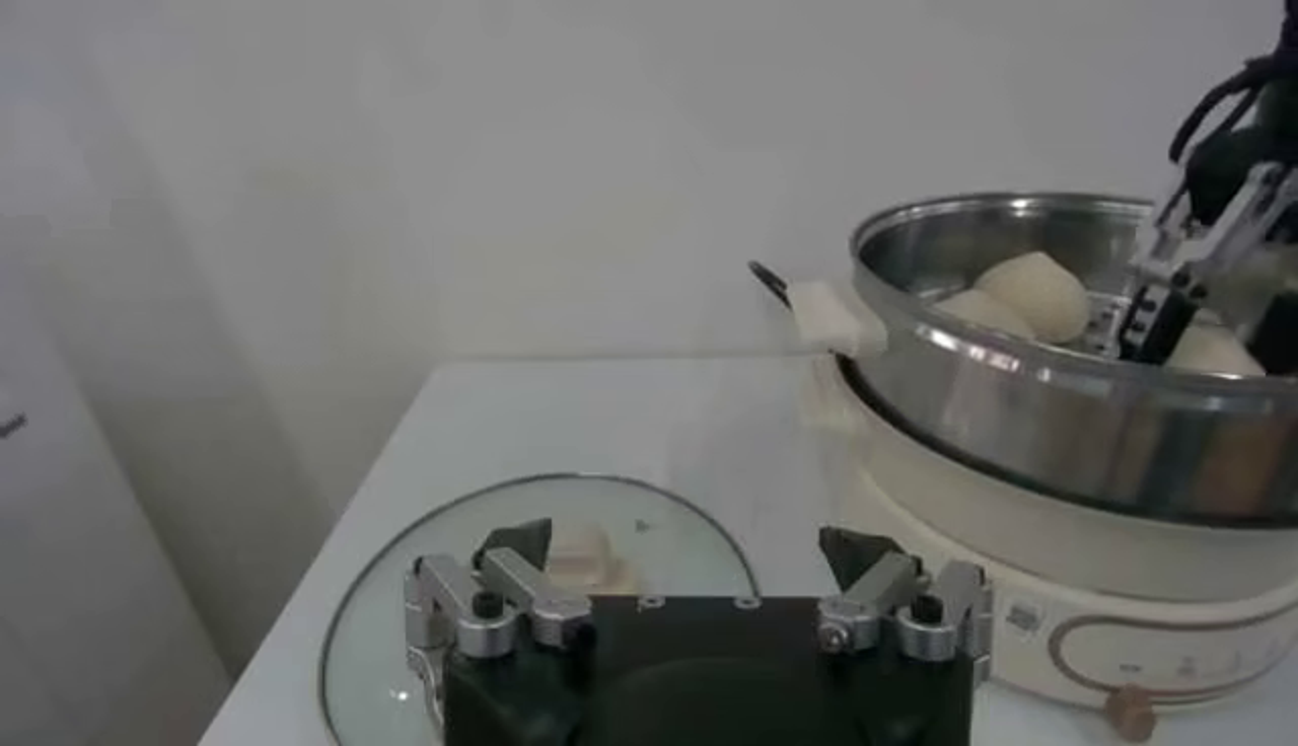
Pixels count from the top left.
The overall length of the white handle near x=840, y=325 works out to 6.3 centimetres.
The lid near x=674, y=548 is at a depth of 50.1 centimetres.
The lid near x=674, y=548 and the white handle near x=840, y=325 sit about 21.5 centimetres from each other.
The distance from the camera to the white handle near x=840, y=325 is 39.0 centimetres.
